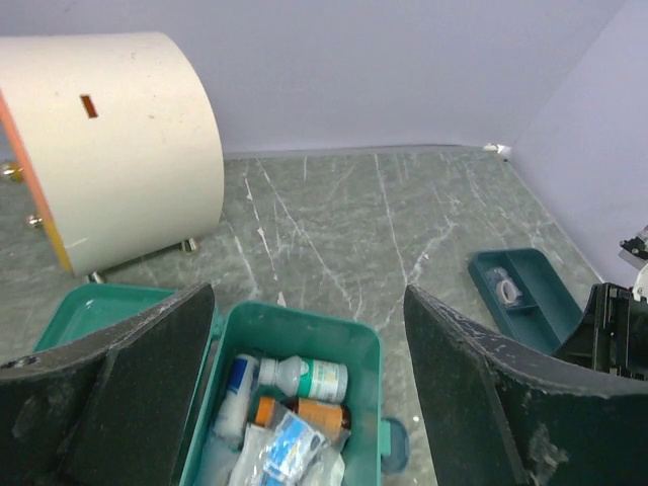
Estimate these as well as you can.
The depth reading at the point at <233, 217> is 60.9 centimeters.
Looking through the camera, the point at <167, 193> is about 39.7 centimeters away.
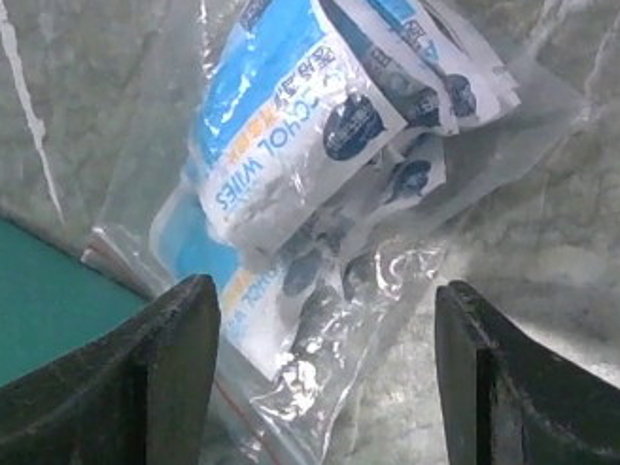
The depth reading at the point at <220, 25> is 16.5 centimeters.
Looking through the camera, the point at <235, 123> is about 14.6 centimeters away.
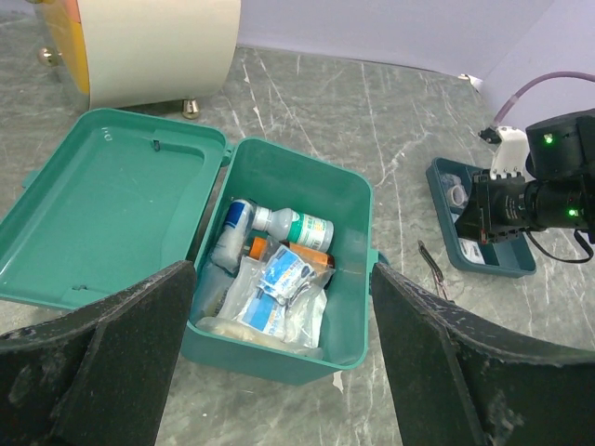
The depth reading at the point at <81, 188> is 34.7 centimeters.
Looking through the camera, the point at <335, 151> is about 60.4 centimeters away.
